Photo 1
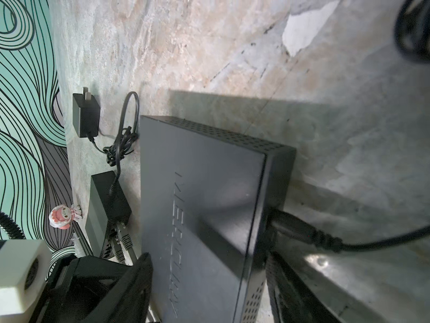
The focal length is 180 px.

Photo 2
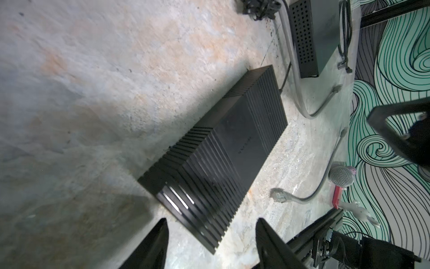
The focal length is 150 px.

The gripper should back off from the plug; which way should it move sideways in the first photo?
Right.
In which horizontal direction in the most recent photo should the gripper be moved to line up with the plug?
Right.
